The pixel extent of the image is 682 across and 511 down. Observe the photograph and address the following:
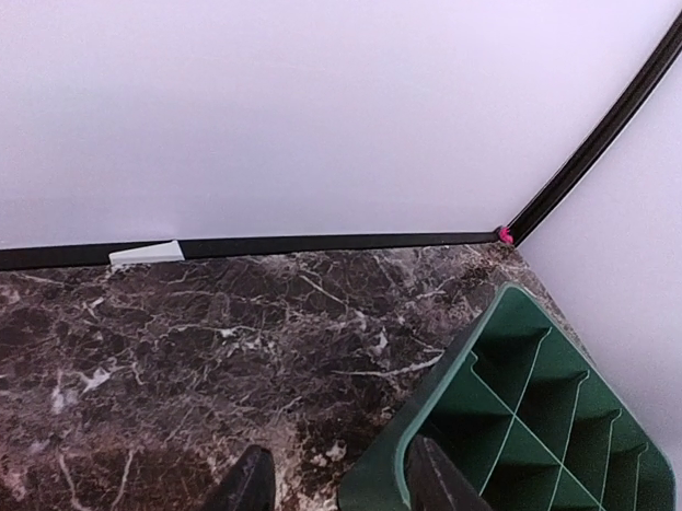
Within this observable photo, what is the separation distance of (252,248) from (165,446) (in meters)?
0.186

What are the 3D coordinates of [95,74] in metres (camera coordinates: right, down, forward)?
(-0.139, -0.104, 0.166)

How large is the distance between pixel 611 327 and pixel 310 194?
1.765 feet

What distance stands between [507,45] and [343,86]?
6.68 inches

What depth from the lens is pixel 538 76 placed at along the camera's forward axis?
0.339m

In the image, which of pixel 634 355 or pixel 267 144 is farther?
pixel 634 355

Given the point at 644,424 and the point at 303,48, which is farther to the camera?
the point at 644,424

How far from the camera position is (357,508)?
17.7 cm

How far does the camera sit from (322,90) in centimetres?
25.4

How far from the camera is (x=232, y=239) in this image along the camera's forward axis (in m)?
0.335

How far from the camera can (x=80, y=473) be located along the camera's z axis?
14.4cm

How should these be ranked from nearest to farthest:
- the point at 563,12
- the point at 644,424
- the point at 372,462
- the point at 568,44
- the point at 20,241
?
the point at 372,462, the point at 20,241, the point at 563,12, the point at 568,44, the point at 644,424

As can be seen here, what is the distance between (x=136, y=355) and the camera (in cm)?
20.7

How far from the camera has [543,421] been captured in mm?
282

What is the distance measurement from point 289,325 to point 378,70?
0.672 ft

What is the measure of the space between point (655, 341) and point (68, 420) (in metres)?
0.716

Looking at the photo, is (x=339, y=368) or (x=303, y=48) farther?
(x=339, y=368)

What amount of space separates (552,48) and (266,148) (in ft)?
1.025

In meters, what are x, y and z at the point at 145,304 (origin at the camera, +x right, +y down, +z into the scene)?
(-0.135, 0.034, 0.233)

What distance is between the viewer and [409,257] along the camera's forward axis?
41.3cm

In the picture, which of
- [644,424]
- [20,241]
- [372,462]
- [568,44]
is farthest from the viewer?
[644,424]

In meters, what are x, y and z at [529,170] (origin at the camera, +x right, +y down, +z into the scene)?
(0.278, -0.126, 0.500)

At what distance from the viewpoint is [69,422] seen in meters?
0.158
